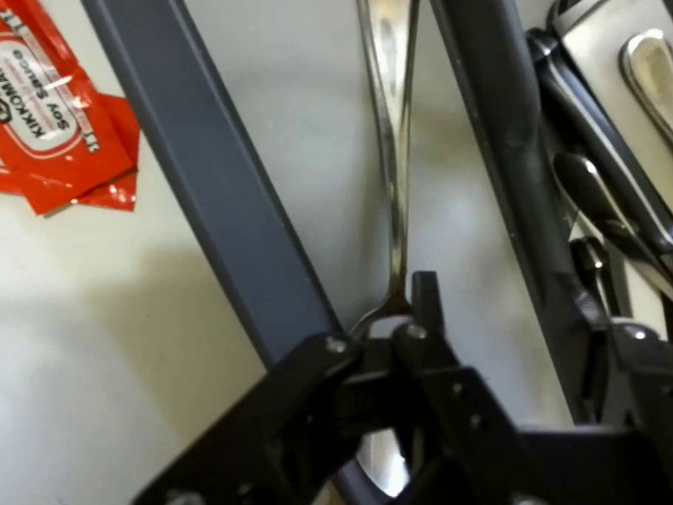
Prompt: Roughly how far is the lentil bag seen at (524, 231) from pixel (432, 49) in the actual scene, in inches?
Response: no lentil bag visible

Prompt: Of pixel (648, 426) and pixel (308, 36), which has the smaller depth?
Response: pixel (648, 426)

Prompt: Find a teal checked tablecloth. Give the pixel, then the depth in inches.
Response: no teal checked tablecloth in this image

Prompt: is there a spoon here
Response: yes

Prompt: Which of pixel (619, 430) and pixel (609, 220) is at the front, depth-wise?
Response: pixel (619, 430)

